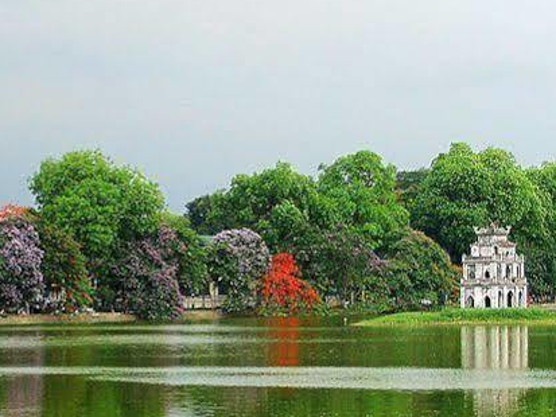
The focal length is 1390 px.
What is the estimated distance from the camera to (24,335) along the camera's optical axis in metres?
57.6

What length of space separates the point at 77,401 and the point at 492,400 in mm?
7127

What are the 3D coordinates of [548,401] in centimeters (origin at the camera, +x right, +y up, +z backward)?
(453, -326, -2373)

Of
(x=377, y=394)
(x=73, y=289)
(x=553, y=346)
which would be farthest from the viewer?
(x=73, y=289)

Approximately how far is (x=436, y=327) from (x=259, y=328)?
10.5 m

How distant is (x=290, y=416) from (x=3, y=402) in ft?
18.5

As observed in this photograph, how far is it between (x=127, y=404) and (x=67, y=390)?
11.2 ft

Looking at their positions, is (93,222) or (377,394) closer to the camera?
(377,394)

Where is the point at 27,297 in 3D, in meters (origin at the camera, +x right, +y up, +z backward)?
(-13.35, -4.75, -73.16)

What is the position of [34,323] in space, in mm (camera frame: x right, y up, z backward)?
(-13107, -6177, -73777)

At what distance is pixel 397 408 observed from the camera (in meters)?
22.2

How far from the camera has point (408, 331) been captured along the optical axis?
2549 inches

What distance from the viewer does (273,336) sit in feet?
180

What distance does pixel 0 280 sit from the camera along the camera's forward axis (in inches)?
2805

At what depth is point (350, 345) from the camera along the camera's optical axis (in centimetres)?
4725

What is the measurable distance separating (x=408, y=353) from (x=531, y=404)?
774 inches

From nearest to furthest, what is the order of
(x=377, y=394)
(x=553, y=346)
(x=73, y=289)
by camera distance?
(x=377, y=394)
(x=553, y=346)
(x=73, y=289)

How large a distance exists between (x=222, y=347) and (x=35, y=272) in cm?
2843

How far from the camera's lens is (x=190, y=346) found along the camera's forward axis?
4673 centimetres

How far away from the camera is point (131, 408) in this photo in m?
22.2

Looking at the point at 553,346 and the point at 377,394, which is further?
the point at 553,346

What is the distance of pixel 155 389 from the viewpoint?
86.2ft
